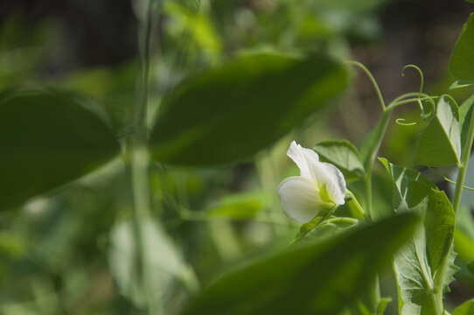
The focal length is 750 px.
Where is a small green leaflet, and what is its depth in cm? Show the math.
Position in the image: (441, 136)
Endpoints: (434, 165), (450, 100)
Size in pixels = sqrt((450 - 434)^2 + (165 - 100)^2) = 67 px
True size ≈ 2.5 cm
Distance from the camera = focal length * true size / size in pixels = 750 * 2.5 / 67 = 28.0 cm
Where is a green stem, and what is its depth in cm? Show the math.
Position in the image: (372, 157)
Endpoints: (367, 217), (385, 110)
Size in pixels = sqrt((385 - 367)^2 + (217 - 110)^2) = 109 px
True size ≈ 4.2 cm
Distance from the camera = focal length * true size / size in pixels = 750 * 4.2 / 109 = 28.9 cm
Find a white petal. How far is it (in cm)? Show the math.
Position in the image: (301, 199)
Endpoints: (282, 182), (317, 213)
Size in pixels = sqrt((317 - 282)^2 + (213 - 182)^2) = 47 px
True size ≈ 1.8 cm
Distance from the camera = focal length * true size / size in pixels = 750 * 1.8 / 47 = 28.7 cm
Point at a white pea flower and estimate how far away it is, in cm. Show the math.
Position in the image: (310, 186)
Endpoints: (309, 149), (312, 219)
Size in pixels = sqrt((312 - 309)^2 + (219 - 149)^2) = 70 px
True size ≈ 2.6 cm
Distance from the camera = focal length * true size / size in pixels = 750 * 2.6 / 70 = 27.9 cm
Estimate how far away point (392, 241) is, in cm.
21.3
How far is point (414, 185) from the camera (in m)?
0.263
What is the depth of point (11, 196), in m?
0.341
